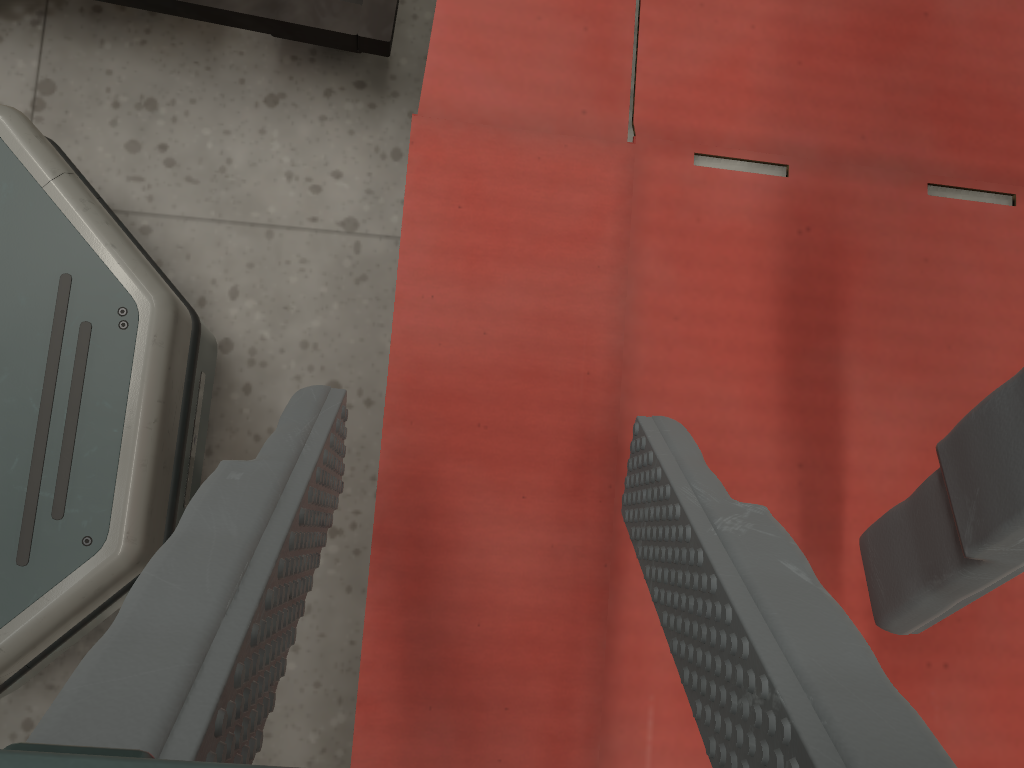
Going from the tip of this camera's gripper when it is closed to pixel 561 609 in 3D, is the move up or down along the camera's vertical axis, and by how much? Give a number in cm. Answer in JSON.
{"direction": "down", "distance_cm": 4.3}

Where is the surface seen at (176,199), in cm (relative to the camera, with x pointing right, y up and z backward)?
(-39.0, 21.4, -108.6)

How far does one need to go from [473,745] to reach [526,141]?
0.520 feet

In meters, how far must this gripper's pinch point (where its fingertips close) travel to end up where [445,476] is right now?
0.036

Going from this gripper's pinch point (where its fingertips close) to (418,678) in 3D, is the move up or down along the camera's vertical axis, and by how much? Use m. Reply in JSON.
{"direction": "down", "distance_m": 0.058}

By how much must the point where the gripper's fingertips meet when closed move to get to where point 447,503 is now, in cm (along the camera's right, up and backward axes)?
(-1.1, -1.5, -3.2)

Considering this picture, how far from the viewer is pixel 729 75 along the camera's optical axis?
266 millimetres

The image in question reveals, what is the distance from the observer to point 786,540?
151 mm

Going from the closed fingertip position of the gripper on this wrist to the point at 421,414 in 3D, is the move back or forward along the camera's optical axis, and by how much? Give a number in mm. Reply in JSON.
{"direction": "forward", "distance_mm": 34}

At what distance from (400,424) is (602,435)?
2.10 inches

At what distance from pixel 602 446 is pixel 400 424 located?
53mm

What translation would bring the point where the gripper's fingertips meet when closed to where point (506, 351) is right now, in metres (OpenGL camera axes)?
(0.004, 0.024, -0.039)

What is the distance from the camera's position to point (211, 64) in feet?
3.647

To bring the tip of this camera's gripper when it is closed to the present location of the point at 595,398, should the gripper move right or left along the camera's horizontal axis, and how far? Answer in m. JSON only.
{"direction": "right", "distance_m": 0.028}

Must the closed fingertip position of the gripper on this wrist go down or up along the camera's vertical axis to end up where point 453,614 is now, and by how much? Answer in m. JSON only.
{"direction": "down", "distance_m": 0.043}

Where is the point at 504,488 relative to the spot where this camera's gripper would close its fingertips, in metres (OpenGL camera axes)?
(0.003, -0.012, -0.035)

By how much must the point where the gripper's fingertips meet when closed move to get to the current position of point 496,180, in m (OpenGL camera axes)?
(0.001, 0.070, -0.045)

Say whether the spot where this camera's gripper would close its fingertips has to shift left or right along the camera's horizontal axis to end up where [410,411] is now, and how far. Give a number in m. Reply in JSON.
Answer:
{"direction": "left", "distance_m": 0.021}

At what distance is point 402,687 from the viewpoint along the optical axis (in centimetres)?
23.2

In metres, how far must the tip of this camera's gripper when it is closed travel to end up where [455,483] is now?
0.036
